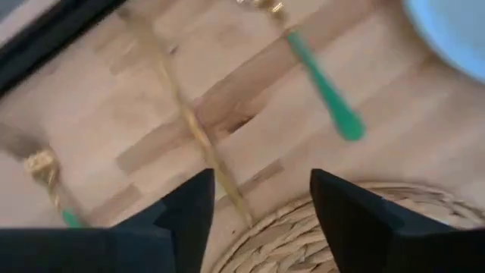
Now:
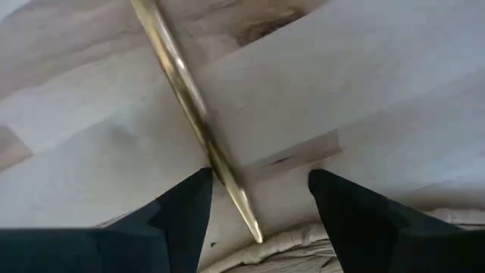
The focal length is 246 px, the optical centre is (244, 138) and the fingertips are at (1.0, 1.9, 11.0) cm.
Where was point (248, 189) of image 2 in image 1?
[243, 197]
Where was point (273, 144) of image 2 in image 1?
[250, 172]
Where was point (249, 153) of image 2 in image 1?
[241, 177]
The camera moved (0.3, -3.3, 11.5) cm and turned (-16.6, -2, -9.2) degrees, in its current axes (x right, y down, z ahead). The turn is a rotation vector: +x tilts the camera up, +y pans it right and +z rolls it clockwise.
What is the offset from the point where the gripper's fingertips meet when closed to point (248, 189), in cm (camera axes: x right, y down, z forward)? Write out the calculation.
Match in image 1: (243, 197)
Lens distortion: small
Corrected for the turn = (243, 197) rotated by (16.6, 2, 9.2) degrees = (248, 125)
Disparity in y = 125 - 189 = -64 px
Pixels from centre = 125 - 138 = -13 px
Depth = (focal length × move down - pixels from centre × move ahead) / disparity = (246 × (-3.3) - (-13) × 11.5) / (-64) = (-811.8 - (-149.5)) / (-64) = -662.3 / (-64) = 10.3 cm
Right of the camera = (x - centre x) × depth / focal length = (248 - 244) × 10.3 / 246 = 0.2 cm
Down from the camera = (y - centre y) × depth / focal length = (189 - 138) × 10.3 / 246 = 2.1 cm
Offset = (right, down, depth) - fingertips = (0.2, 2.1, 10.3) - (1.0, 1.9, 11.0) = (-0.8, 0.2, -0.7) cm
Is that point where the fingertips would close? yes
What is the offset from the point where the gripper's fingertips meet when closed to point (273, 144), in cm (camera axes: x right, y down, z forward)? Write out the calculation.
Match in image 1: (250, 172)
Lens distortion: small
Corrected for the turn = (250, 172) rotated by (16.6, 2, 9.2) degrees = (259, 102)
Disparity in y = 102 - 144 = -42 px
Pixels from centre = 102 - 138 = -36 px
Depth = (focal length × move down - pixels from centre × move ahead) / disparity = (246 × (-3.3) - (-36) × 11.5) / (-42) = (-811.8 - (-414)) / (-42) = -397.8 / (-42) = 9.5 cm
Right of the camera = (x - centre x) × depth / focal length = (273 - 244) × 9.5 / 246 = 1.1 cm
Down from the camera = (y - centre y) × depth / focal length = (144 - 138) × 9.5 / 246 = 0.2 cm
Offset = (right, down, depth) - fingertips = (1.1, 0.2, 9.5) - (1.0, 1.9, 11.0) = (0.1, -1.7, -1.5) cm
Is that point where the fingertips would close? no
